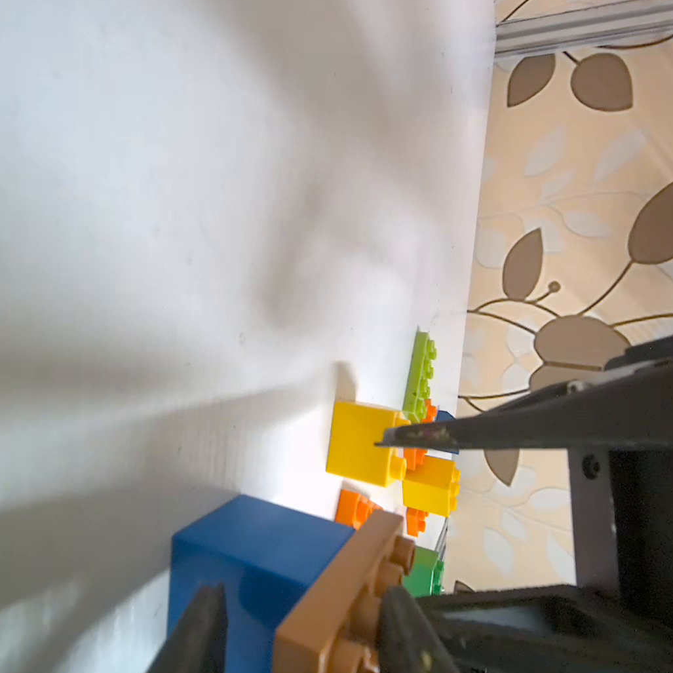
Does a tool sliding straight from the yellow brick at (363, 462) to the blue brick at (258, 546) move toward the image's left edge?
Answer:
yes
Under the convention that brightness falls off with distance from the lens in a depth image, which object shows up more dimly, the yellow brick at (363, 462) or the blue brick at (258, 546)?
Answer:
the yellow brick
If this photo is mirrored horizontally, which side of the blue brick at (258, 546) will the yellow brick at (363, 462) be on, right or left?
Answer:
left
